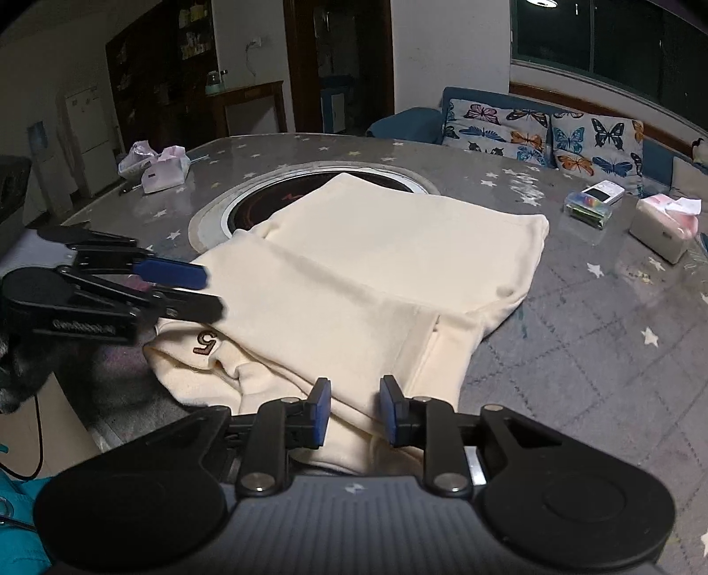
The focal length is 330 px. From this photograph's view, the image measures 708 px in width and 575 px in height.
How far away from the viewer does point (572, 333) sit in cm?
20.6

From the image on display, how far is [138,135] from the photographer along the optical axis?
122.44 inches

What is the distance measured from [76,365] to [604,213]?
0.601 m

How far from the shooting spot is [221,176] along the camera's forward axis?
51.7cm

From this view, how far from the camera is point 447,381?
0.171 metres

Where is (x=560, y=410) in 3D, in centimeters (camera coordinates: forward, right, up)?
(16.2, 12.4, -6.3)

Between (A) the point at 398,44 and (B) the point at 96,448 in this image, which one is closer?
(B) the point at 96,448

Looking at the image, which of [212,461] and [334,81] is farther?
[334,81]

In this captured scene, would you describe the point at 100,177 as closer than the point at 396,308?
No

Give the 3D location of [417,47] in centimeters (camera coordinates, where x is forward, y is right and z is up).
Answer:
(162.6, 41.5, 168.2)

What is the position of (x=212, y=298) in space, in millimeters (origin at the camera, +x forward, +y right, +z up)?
(202, -92, 5)

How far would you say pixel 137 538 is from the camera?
0.034m

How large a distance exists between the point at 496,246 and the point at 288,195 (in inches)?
11.07

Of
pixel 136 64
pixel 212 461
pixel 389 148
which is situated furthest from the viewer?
pixel 136 64

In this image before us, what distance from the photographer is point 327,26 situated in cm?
285.9

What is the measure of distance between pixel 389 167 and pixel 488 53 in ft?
6.061

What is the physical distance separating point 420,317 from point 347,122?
386.1 cm

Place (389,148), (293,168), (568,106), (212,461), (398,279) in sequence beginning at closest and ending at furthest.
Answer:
(212,461)
(398,279)
(293,168)
(389,148)
(568,106)

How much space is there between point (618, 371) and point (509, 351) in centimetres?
9.1

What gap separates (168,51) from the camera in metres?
2.325

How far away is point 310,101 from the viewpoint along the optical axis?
233.7 cm

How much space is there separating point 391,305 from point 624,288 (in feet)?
0.796

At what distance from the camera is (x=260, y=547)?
3.9 centimetres
